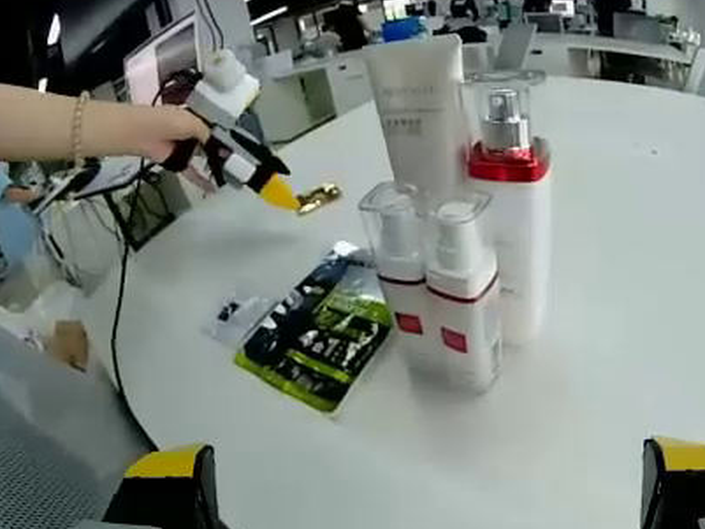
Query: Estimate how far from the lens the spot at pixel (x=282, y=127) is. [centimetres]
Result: The camera is 370.1 centimetres from the spot at pixel (x=282, y=127).
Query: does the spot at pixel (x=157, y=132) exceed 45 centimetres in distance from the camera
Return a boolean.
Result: False
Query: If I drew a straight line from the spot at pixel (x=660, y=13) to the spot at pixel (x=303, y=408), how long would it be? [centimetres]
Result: Best guess: 574.6 centimetres.
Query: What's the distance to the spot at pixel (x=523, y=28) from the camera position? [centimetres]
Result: Somewhere near 166.0 centimetres.
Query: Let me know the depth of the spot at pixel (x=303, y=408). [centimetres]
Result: Somewhere near 23.6 centimetres.
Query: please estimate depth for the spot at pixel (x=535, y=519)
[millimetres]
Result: I'd say 134 millimetres.
